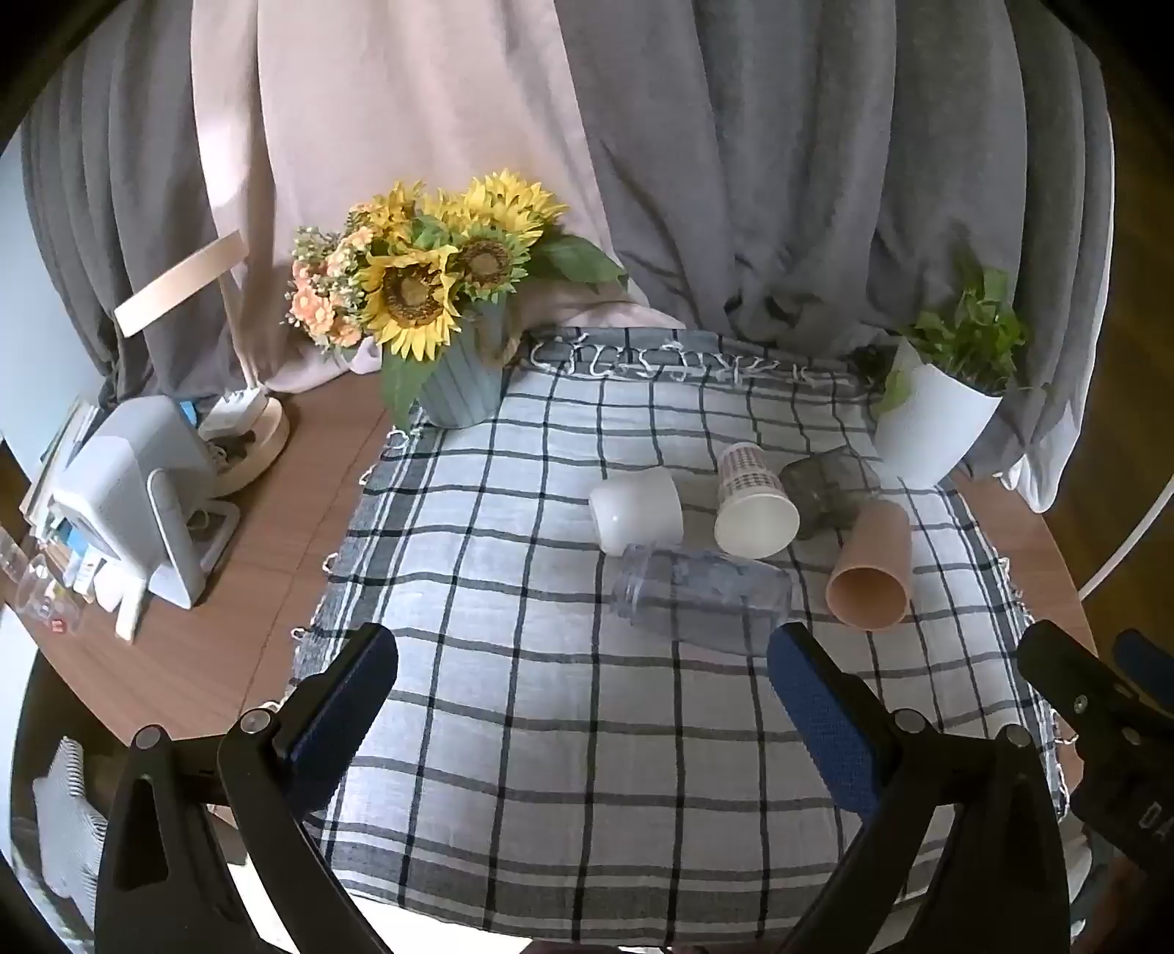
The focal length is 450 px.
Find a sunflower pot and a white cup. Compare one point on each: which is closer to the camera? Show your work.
Sunflower pot: pixel (462, 392), depth ~ 46.5 cm
White cup: pixel (633, 508), depth ~ 34.7 cm
Compare the depths: 34.7 < 46.5
Closer: white cup
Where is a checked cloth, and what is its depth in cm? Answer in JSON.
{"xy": [556, 773], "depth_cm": 26.5}
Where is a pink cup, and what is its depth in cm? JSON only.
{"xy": [870, 584], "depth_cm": 33.4}
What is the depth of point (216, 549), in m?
0.379
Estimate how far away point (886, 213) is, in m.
0.385
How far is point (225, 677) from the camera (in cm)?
29.5
